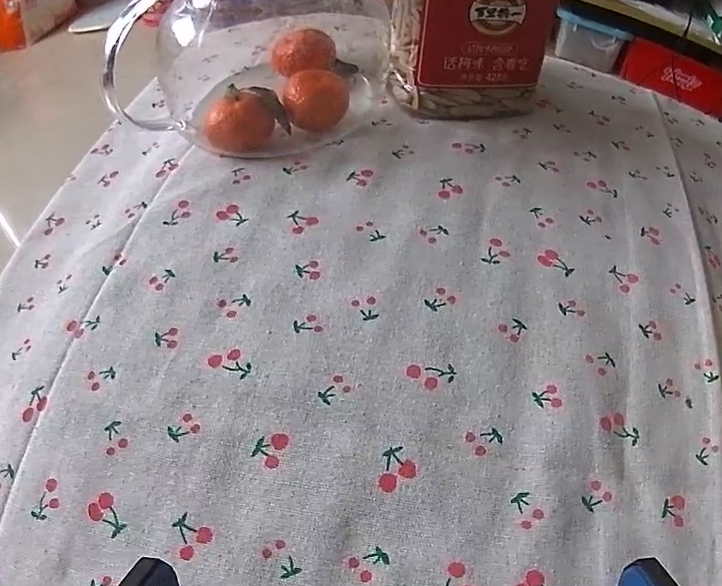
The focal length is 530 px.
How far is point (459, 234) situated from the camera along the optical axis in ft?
0.81

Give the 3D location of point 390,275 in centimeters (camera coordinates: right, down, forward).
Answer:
(1.3, -0.8, 22.9)

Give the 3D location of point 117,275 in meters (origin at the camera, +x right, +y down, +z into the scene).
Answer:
(-0.115, -0.013, 0.232)

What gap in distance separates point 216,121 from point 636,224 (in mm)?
232

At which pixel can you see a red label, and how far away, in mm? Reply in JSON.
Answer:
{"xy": [478, 6], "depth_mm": 250}

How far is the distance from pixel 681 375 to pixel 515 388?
8.2 cm

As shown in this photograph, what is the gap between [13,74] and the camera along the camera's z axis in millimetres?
1101

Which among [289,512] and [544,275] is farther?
[544,275]

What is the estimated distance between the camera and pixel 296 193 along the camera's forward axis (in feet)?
0.86

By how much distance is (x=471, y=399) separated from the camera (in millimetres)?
192

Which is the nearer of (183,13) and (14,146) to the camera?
(183,13)

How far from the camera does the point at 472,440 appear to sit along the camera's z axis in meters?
0.18

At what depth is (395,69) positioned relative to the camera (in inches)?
12.10

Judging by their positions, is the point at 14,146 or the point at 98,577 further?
the point at 14,146

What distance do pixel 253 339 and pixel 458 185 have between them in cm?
13.3

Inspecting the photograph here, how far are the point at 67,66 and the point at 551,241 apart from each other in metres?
1.29

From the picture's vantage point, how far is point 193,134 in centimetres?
27.9

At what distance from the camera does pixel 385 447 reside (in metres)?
0.18
